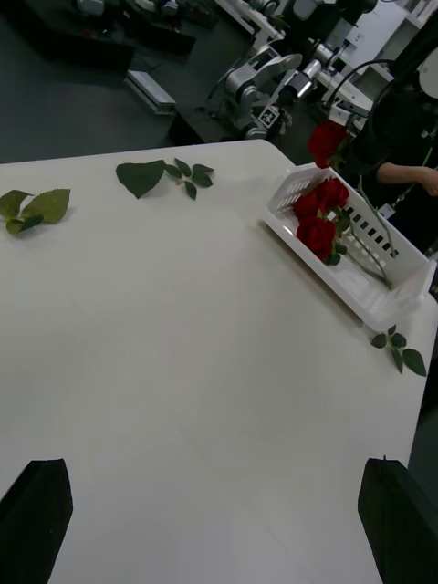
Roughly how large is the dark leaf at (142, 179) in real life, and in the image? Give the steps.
Physical span ~ 6.8 cm
Edges: (120, 182), (160, 178)
Apparent span = sqrt((160 - 120)**2 + (182 - 178)**2) = 40 px
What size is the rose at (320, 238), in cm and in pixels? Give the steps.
Physical span ~ 7.6 cm
Edges: (298, 231), (332, 242)
Apparent span = sqrt((332 - 298)**2 + (242 - 231)**2) = 36 px
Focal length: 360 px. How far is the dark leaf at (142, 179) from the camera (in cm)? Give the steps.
Distance from the camera = focal length * physical span / apparent span = 360 * 6.8 / 40 = 61.2 cm
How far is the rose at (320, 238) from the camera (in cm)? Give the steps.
Distance from the camera = focal length * physical span / apparent span = 360 * 7.6 / 36 = 76.0 cm
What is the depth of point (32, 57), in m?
2.203
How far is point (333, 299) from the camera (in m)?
0.734
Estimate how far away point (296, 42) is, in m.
2.082
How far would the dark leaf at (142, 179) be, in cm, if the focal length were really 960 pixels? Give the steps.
Distance from the camera = focal length * physical span / apparent span = 960 * 6.8 / 40 = 163.2 cm
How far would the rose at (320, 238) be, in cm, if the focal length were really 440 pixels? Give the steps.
Distance from the camera = focal length * physical span / apparent span = 440 * 7.6 / 36 = 92.9 cm
